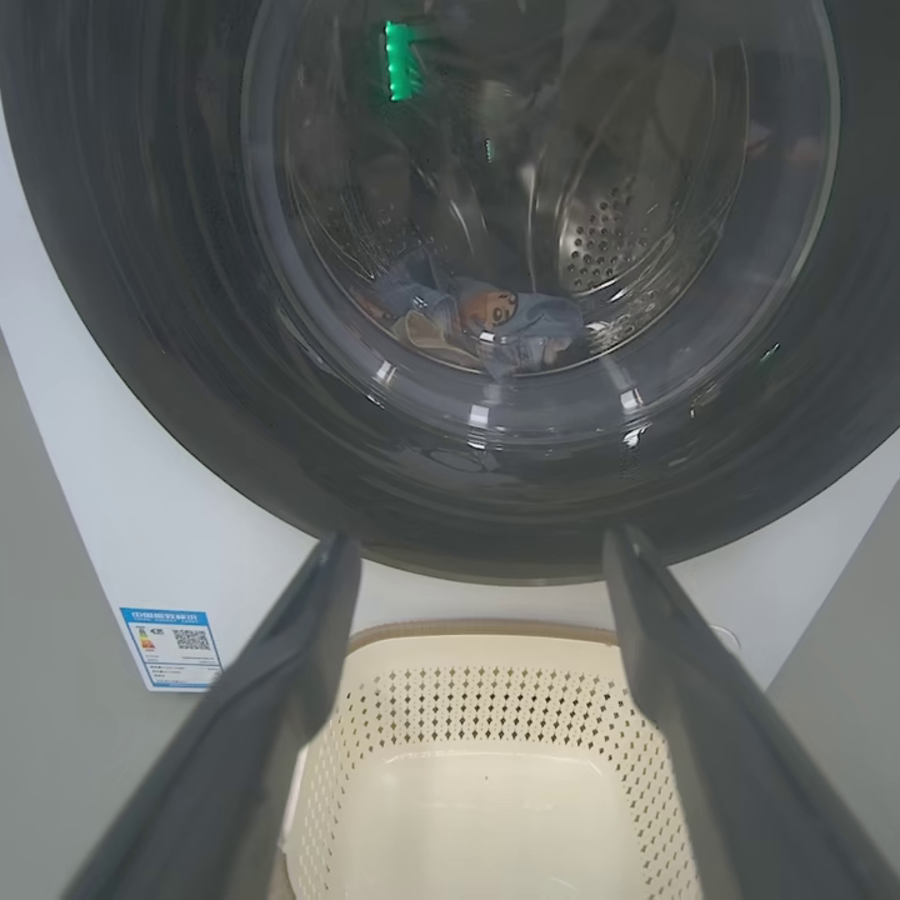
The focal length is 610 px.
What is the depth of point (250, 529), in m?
0.410
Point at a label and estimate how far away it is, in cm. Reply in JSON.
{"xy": [169, 633], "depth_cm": 46.4}
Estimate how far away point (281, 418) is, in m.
0.330
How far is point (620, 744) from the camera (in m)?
0.507
